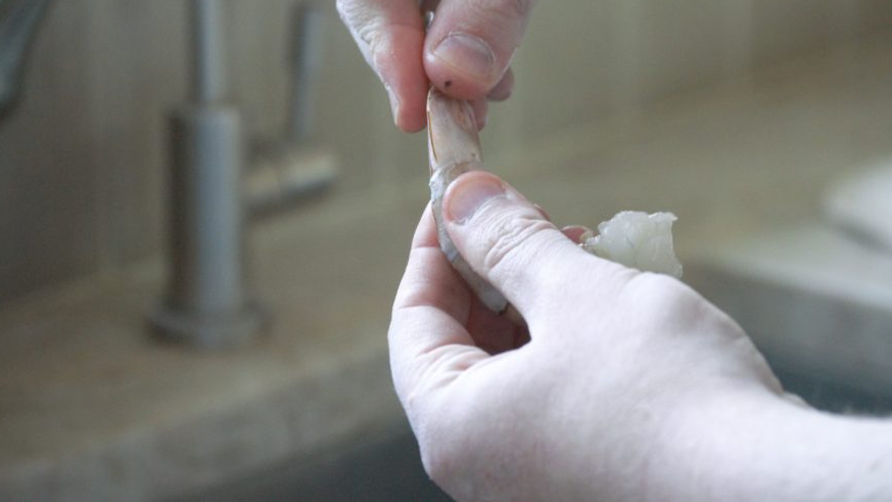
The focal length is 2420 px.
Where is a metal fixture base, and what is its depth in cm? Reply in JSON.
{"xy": [206, 233], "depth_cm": 104.5}
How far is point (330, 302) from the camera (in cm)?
110.9
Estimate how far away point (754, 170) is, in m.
1.316
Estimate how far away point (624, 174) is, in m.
1.304
